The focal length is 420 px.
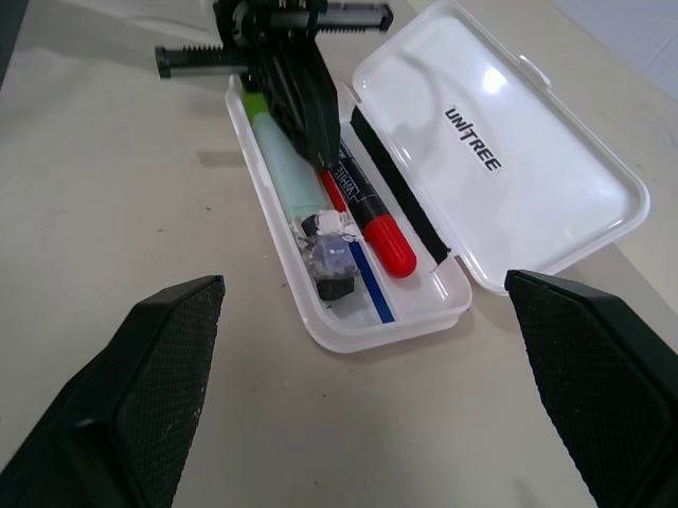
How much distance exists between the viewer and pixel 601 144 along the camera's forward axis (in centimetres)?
21.1

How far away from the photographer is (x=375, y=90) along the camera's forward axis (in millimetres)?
291

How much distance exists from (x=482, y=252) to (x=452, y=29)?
0.155 m

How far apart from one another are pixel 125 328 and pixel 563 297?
0.079 meters

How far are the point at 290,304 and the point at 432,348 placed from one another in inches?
2.98

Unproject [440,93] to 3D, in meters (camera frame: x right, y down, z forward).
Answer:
(0.069, -0.104, 0.267)

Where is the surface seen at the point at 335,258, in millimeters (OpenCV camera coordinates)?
(1, 2, 196)

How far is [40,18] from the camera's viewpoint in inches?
10.93

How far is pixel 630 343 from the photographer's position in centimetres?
6.4

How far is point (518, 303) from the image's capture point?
0.099m

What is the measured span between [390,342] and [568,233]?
0.107 m

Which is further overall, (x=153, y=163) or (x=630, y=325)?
(x=153, y=163)

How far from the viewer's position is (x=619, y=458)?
6.4 cm

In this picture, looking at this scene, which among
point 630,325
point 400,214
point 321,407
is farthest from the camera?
point 400,214

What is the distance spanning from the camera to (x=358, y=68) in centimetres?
30.4

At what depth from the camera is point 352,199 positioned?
0.237 meters

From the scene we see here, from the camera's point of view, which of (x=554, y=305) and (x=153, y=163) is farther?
(x=153, y=163)

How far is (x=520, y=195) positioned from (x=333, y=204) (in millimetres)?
103

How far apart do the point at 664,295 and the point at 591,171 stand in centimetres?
14.7

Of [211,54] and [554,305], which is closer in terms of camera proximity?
[554,305]

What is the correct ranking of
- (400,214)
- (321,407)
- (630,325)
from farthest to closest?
(400,214) → (321,407) → (630,325)

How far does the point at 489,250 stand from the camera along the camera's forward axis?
0.758ft

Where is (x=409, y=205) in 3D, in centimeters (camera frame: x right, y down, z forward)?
(4.6, -2.9, 25.3)
